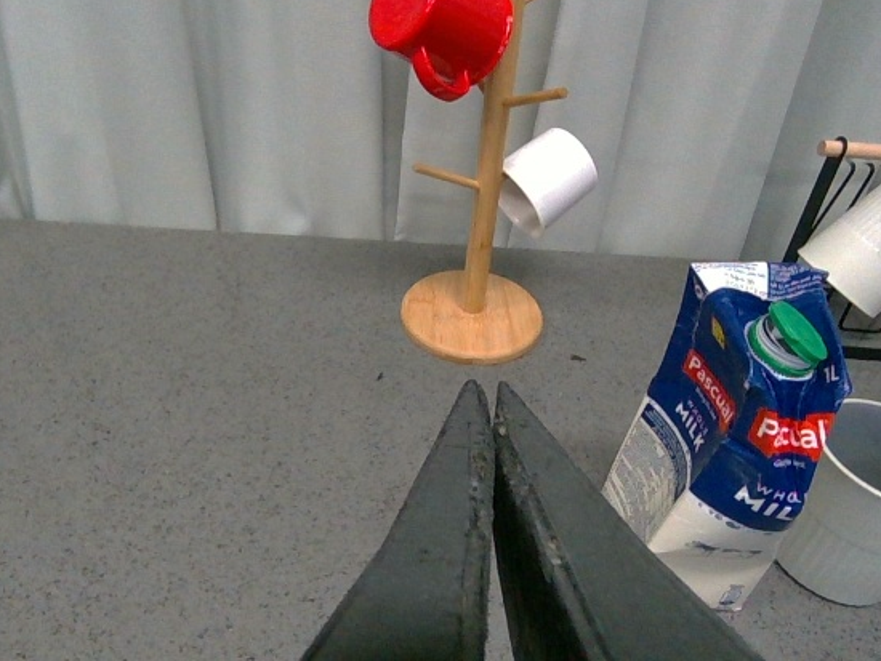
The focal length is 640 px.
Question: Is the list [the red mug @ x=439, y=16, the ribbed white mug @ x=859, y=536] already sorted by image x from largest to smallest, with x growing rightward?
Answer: no

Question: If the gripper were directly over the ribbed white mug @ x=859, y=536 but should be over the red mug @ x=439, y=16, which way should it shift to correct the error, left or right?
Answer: left

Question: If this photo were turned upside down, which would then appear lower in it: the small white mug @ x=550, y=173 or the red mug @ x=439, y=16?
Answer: the red mug

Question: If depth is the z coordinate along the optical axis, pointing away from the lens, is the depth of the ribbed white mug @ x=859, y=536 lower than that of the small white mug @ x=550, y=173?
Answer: yes

